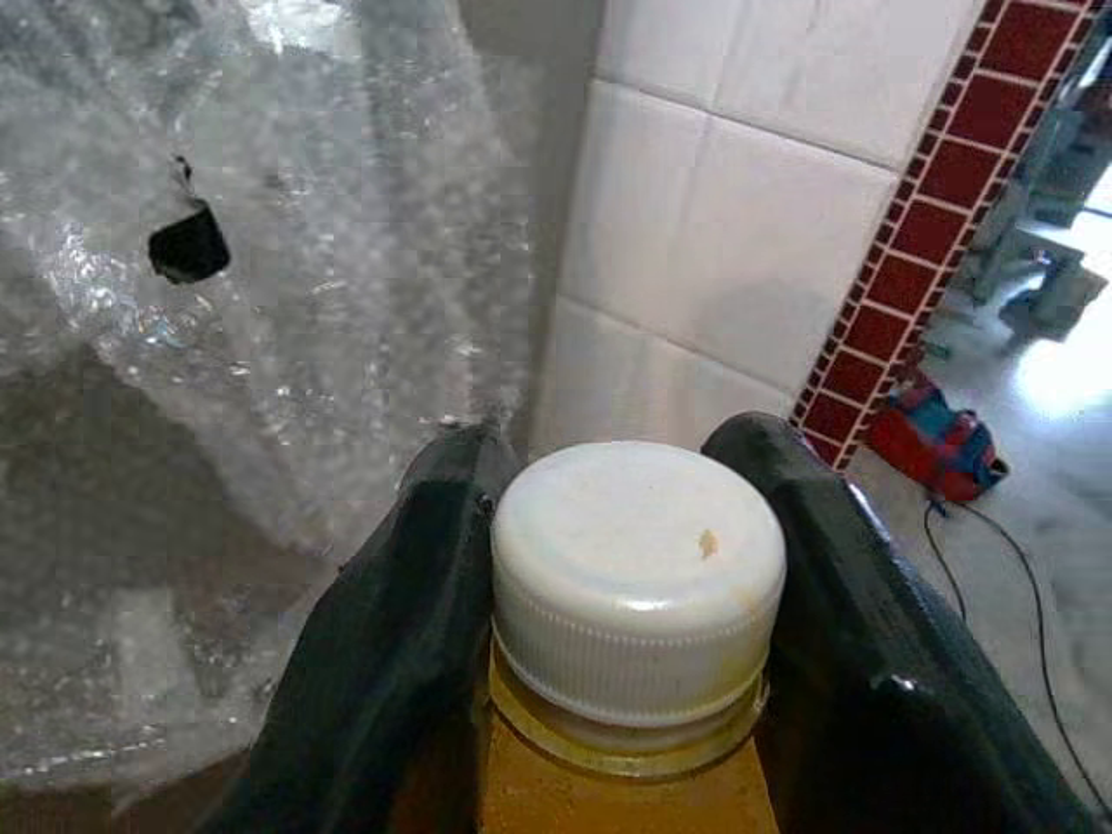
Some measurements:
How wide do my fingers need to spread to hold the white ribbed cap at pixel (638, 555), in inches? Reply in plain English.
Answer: Edge to edge, the white ribbed cap at pixel (638, 555) spans 1.0 in.
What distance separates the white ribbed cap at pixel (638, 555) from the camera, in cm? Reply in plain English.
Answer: Looking through the camera, the white ribbed cap at pixel (638, 555) is about 6.4 cm away.
